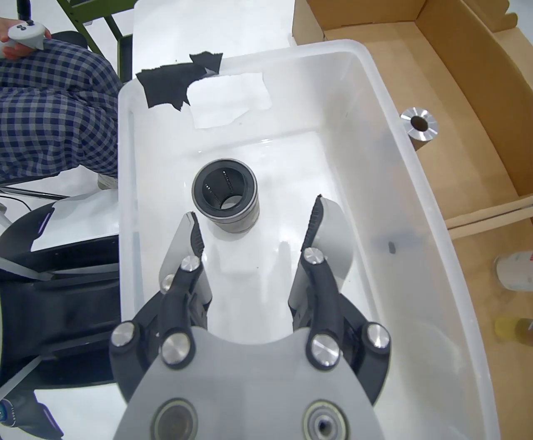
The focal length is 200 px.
**The white label length?**
70mm

**what depth is the silver metal bushing at**
186mm

